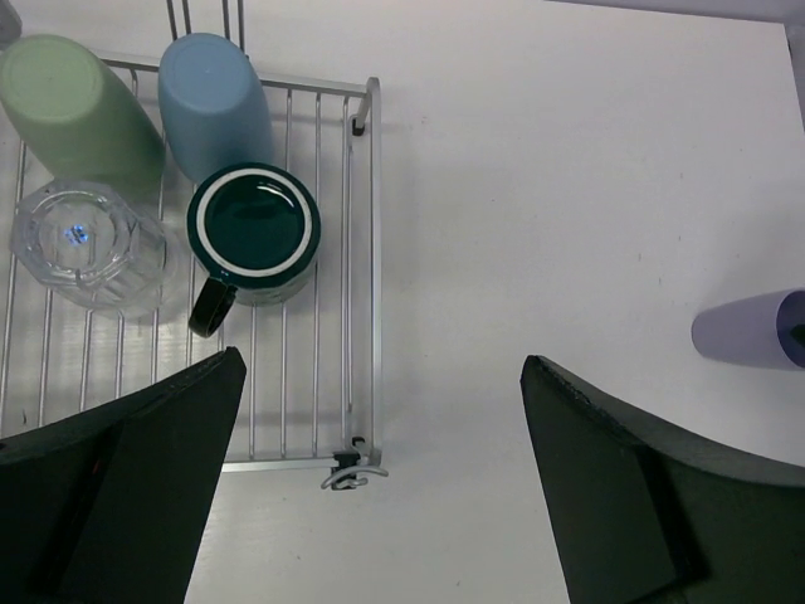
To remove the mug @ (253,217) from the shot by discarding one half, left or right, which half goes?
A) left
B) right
A) left
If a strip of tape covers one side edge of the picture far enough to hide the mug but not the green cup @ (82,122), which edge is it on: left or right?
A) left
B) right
B) right
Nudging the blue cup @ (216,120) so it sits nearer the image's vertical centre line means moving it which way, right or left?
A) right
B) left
A) right
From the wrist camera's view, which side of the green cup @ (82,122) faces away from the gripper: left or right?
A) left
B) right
A) left
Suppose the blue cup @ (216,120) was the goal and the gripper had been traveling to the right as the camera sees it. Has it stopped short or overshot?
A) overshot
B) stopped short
A) overshot
